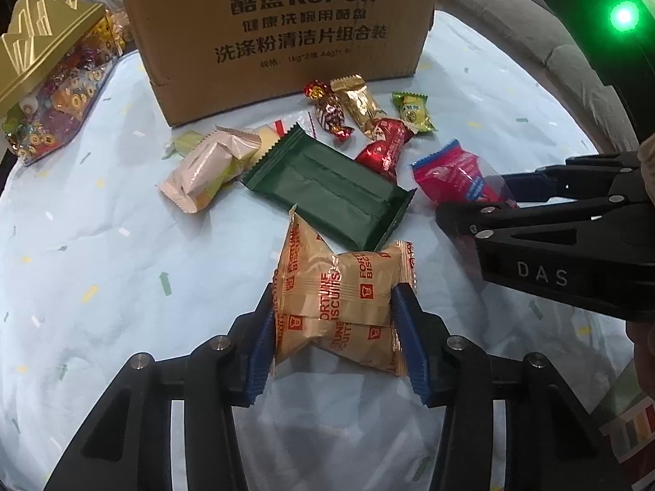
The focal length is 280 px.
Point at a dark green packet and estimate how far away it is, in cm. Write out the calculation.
Pixel: (347, 201)
Endpoints: (265, 155), (395, 227)
Apparent size = √((395 - 265)² + (227 - 155)²) = 149 px
Physical size ≈ 8.9 cm
Distance = focal length × physical size / apparent size = 280 × 8.9 / 149 = 16.7 cm
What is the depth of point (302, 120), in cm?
19.8
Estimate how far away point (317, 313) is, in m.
0.093
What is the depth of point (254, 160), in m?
0.173
